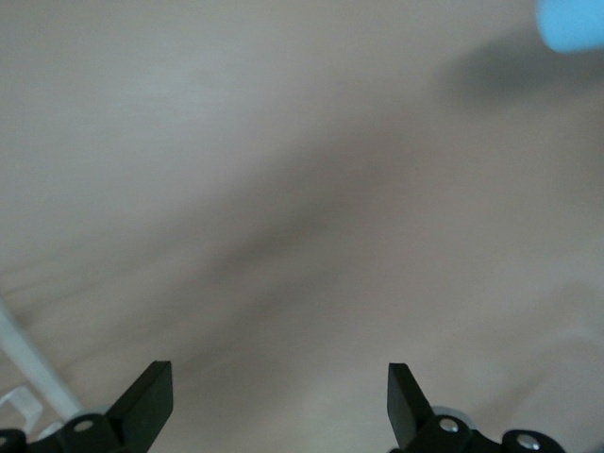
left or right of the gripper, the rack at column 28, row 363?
Left
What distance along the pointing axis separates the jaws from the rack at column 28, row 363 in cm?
25.4 centimeters
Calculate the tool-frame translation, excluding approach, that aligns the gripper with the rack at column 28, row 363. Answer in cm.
Left: 31.6 centimeters, down: 11.8 centimeters
